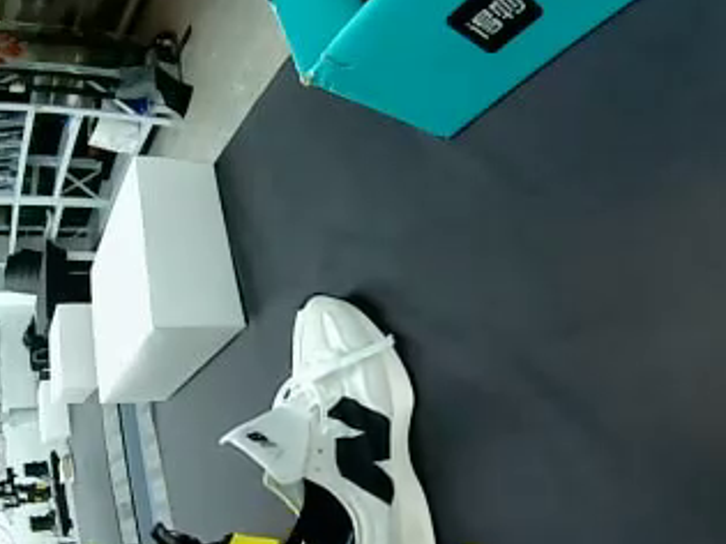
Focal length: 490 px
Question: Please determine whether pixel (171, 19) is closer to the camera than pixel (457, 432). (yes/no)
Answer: no

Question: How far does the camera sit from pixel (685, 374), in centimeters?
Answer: 25.7 cm

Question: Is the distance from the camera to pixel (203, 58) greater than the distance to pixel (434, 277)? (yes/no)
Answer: yes

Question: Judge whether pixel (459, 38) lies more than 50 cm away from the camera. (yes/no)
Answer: no

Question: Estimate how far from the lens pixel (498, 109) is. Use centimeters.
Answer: 38.6 cm

